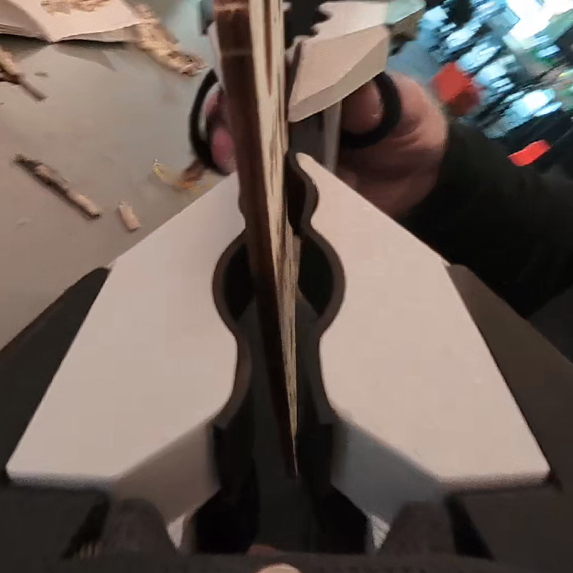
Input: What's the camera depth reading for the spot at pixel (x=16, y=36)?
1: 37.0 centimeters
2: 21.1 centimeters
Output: 1
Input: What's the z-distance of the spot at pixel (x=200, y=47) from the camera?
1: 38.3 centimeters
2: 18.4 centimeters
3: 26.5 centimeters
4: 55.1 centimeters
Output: 4
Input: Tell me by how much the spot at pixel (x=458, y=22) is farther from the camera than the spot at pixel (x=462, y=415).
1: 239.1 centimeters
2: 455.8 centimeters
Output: 2
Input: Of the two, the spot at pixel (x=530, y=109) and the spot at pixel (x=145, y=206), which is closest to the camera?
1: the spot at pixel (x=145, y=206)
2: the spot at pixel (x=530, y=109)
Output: 1
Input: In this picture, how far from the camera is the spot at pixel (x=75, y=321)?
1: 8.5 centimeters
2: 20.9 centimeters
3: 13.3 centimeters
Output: 1
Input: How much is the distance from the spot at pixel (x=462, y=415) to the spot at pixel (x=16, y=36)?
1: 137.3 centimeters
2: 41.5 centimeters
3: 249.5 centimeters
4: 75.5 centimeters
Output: 2
